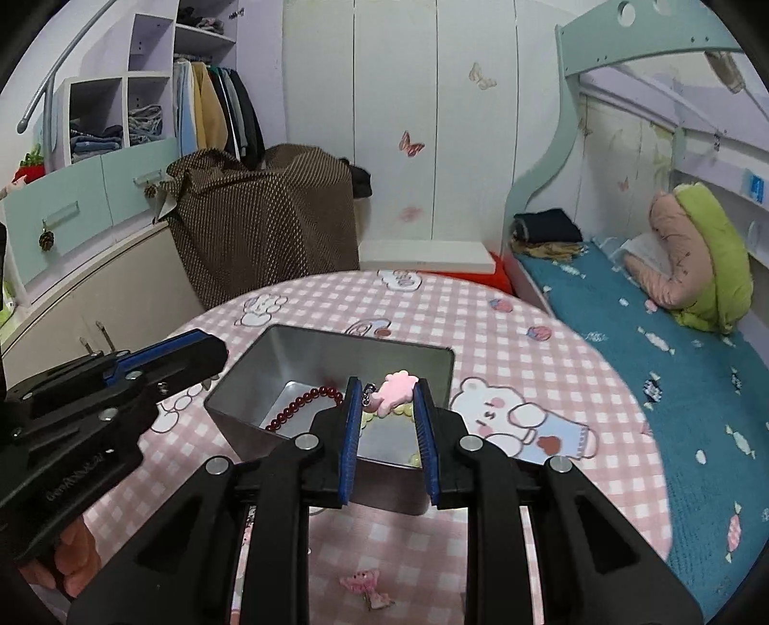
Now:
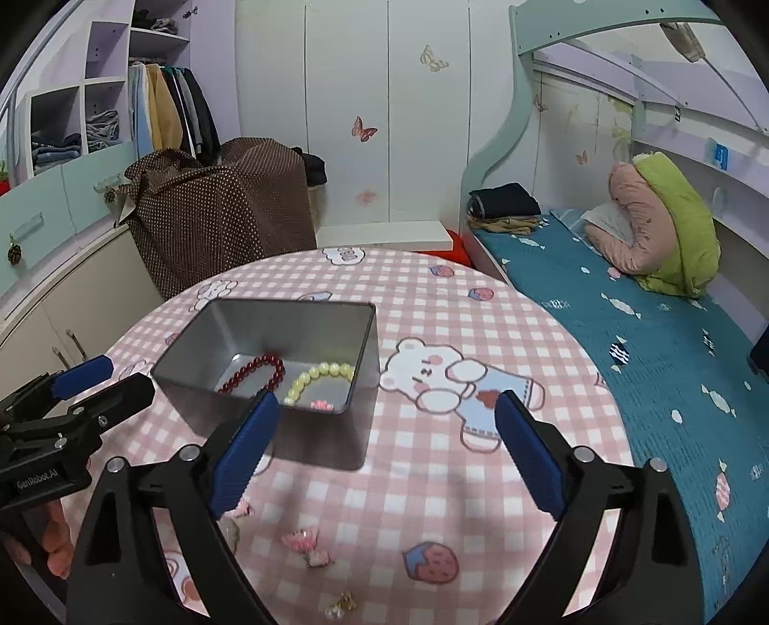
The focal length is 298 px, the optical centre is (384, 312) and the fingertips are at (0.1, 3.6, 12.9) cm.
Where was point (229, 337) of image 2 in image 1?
[285, 362]
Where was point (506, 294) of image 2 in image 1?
[563, 335]
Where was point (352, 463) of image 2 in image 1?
[417, 509]
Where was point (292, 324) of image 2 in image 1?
[362, 356]
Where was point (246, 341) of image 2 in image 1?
[303, 366]
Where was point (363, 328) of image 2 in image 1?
[443, 374]
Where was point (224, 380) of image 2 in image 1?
[273, 413]
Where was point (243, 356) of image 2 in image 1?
[298, 385]
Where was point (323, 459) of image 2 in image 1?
[385, 503]
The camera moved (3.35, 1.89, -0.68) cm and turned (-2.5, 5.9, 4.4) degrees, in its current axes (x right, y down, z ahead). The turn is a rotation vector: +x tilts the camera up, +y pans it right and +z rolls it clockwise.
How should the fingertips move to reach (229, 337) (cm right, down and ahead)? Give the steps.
In image 1: (285, 362)
Lens distortion: too large to triangulate
Depth by eye ≈ 24.1 cm
Right of the camera ≈ -13.9 cm
Down from the camera ≈ 2.2 cm
From the fingertips = (right, down, depth) - fingertips = (-13.9, 2.2, 24.1) - (0.1, 3.6, 12.9) = (-14.0, -1.4, 11.2) cm
Between the fingers? no
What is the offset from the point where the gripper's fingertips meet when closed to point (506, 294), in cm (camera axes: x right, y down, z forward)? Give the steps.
In image 1: (563, 335)
Lens distortion: too large to triangulate
Depth by eye ≈ 32.8 cm
Right of the camera ≈ 14.4 cm
Down from the camera ≈ -2.1 cm
From the fingertips = (right, down, depth) - fingertips = (14.4, -2.1, 32.8) - (0.1, 3.6, 12.9) = (14.3, -5.7, 19.9) cm
Between the fingers? no
